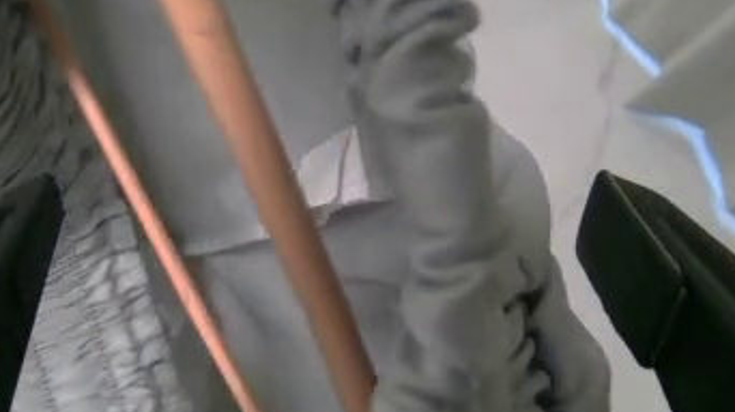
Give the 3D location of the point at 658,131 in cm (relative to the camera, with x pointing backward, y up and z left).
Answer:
(-135.8, 13.5, -52.3)

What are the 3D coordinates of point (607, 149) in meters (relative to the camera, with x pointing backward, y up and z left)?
(-1.319, 0.102, -0.421)

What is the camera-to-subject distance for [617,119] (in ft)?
4.417

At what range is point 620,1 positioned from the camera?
140.0 centimetres

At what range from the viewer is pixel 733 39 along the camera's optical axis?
3.833 feet

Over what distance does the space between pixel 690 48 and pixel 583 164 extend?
25.1cm

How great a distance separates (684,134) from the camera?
1361mm

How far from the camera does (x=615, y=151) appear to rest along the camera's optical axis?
4.336 feet

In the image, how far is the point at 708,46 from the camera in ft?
3.938

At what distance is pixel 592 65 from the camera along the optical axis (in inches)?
54.06

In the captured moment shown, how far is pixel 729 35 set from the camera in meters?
1.168

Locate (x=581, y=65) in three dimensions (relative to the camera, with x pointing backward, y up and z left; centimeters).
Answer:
(-136.7, 26.2, -39.0)

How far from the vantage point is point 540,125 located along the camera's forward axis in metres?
1.301
